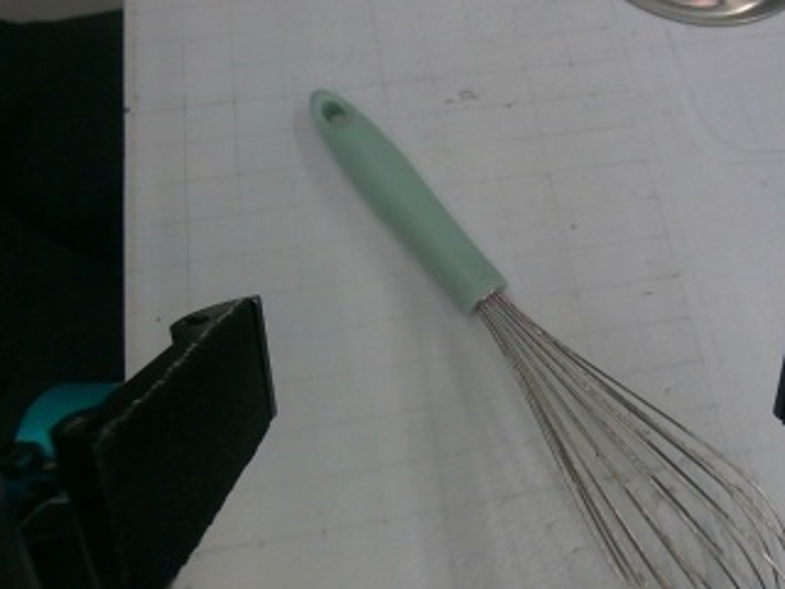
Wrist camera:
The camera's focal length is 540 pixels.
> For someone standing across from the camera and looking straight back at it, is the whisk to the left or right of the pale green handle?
left
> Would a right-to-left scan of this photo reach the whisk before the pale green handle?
yes
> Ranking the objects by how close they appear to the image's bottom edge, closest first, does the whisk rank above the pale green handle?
yes
